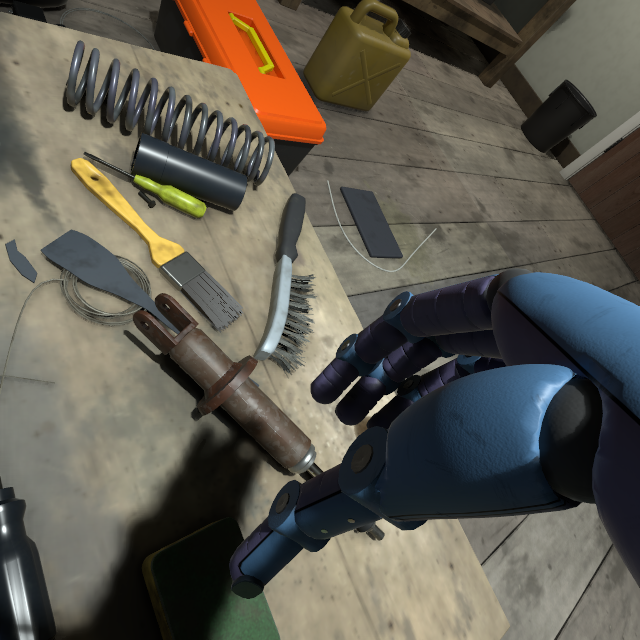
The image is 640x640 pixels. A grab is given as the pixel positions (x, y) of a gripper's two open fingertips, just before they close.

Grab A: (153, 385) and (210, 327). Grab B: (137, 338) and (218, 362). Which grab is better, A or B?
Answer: A

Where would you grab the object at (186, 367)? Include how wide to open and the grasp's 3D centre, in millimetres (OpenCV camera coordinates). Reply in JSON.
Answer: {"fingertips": [[171, 395], [216, 341]], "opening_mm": 66, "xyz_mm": [-107, 40, 378]}

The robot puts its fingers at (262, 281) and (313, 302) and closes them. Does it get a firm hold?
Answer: Yes

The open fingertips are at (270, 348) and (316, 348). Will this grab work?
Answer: No

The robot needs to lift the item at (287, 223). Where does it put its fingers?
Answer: [[266, 265], [293, 278]]

